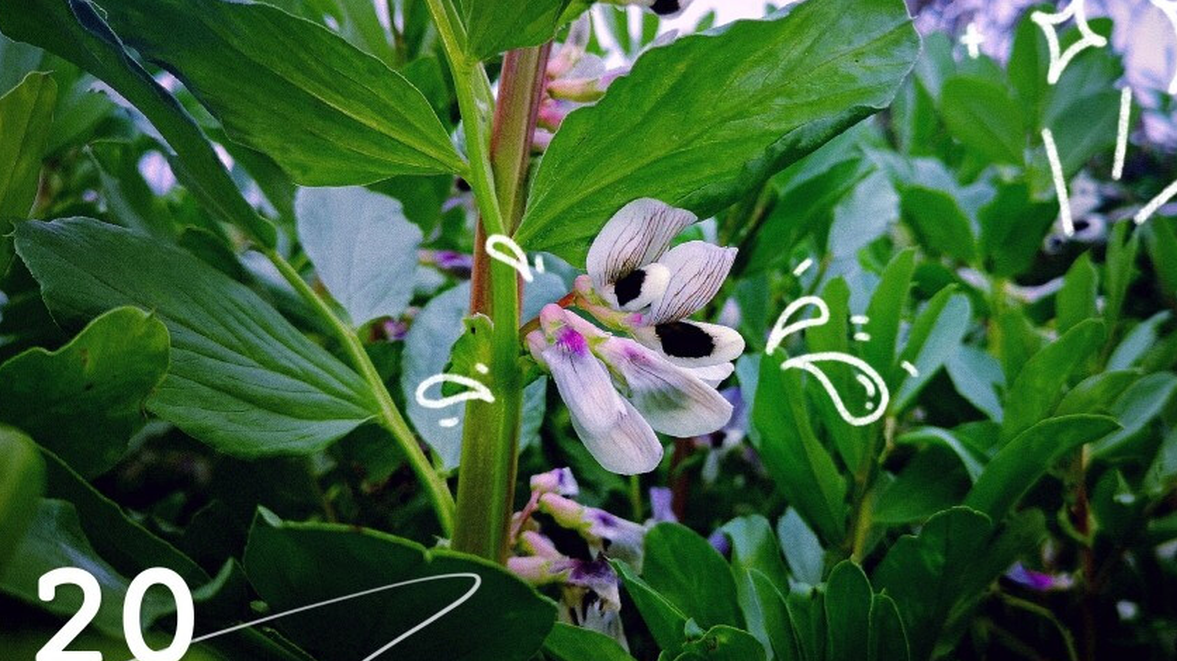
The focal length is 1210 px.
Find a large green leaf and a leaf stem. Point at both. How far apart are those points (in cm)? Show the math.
Large green leaf: at (267, 71), depth ≈ 19.9 cm
Leaf stem: at (376, 390), depth ≈ 23.1 cm
Difference in the image plane ≈ 5.6 cm
Depth difference = 23.1 − 19.9 = 3.2 cm
Distance = √(difference in the image plane² + depth difference²) = √(5.6² + 3.2²) = 6.4 cm
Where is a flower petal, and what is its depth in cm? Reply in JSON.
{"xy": [667, 391], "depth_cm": 20.3}
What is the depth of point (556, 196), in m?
0.208
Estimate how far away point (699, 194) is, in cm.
21.0
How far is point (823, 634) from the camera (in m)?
0.232
